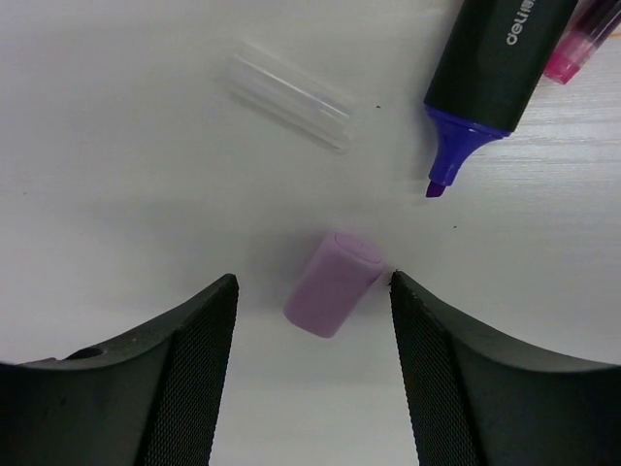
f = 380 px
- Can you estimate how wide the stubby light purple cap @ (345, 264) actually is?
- I'd estimate 23 millimeters.
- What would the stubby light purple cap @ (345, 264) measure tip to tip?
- Roughly 42 millimeters at its longest.
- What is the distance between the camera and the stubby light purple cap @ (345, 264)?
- It's 133 millimeters away.
